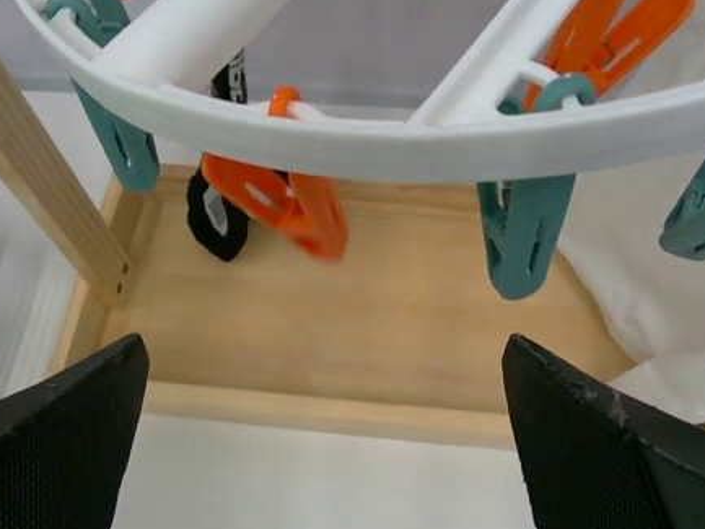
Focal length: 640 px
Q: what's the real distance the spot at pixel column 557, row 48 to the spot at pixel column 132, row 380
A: roughly 14.6 centimeters
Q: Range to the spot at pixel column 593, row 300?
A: roughly 60.6 centimeters
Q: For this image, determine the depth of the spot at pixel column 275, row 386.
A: roughly 57.0 centimeters
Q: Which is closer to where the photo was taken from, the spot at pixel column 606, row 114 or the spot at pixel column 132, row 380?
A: the spot at pixel column 606, row 114
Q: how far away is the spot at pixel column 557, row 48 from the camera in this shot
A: roughly 18.4 centimeters
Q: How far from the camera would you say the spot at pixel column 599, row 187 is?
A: roughly 53.0 centimeters
